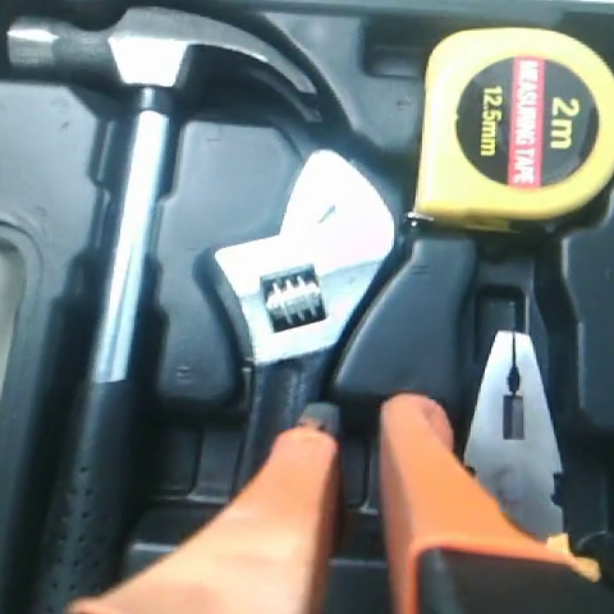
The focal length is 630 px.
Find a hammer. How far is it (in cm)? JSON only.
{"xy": [149, 229], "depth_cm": 16.9}
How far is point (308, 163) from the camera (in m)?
0.17
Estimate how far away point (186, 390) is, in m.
0.16
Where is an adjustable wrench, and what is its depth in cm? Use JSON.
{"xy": [293, 299], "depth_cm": 16.6}
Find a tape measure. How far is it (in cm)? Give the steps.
Pixel: (527, 128)
Endpoints: (515, 220), (533, 29)
Size in the image = sqrt((533 - 515)^2 + (220 - 29)^2) = 192 px
Physical size: about 5.5 cm
Depth = focal length * physical size / size in the image = 630 * 5.5 / 192 = 18.0 cm
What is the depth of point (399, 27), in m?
0.18
